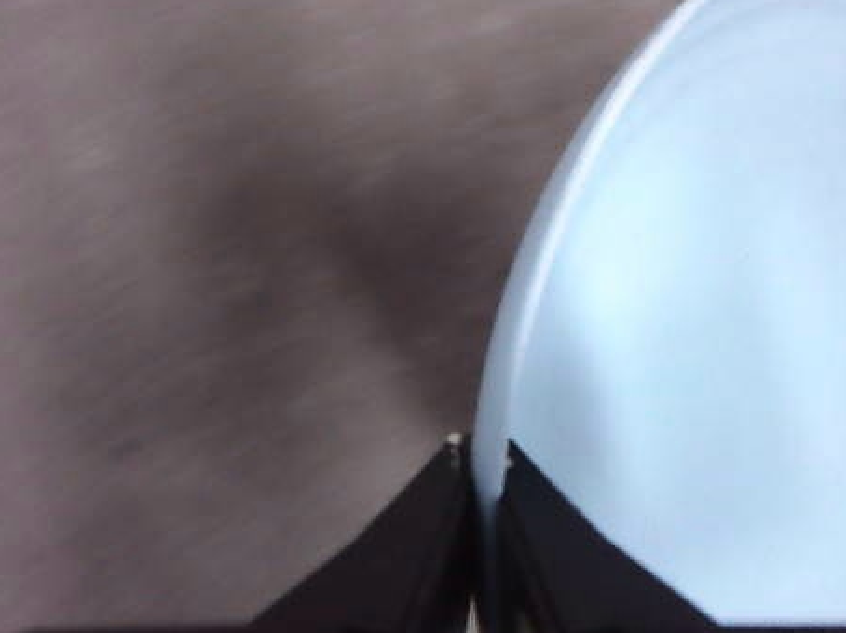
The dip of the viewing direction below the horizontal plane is 75°.
